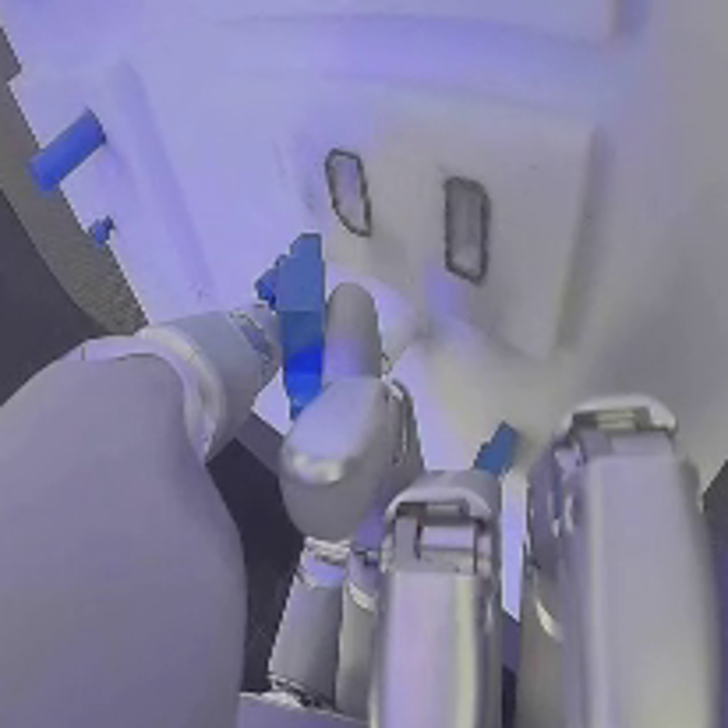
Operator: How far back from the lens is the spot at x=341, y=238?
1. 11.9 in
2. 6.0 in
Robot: 2
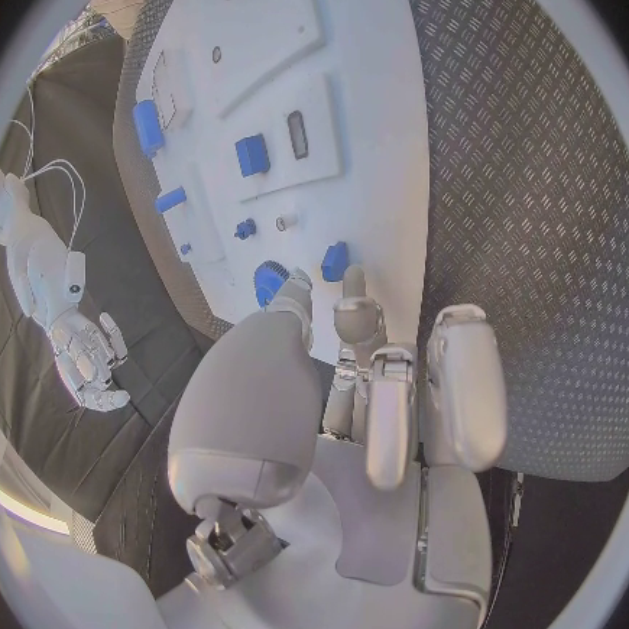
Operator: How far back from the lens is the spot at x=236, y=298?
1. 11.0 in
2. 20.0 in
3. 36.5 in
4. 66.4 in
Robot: 1
